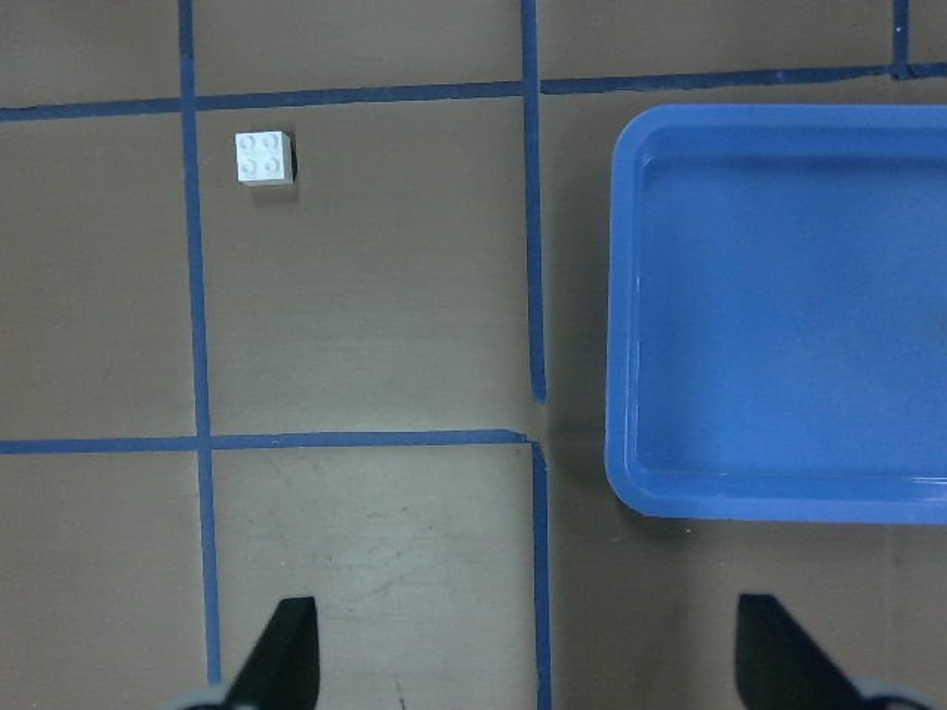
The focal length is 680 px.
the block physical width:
1.5 in
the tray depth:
18.3 in
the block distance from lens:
18.4 in
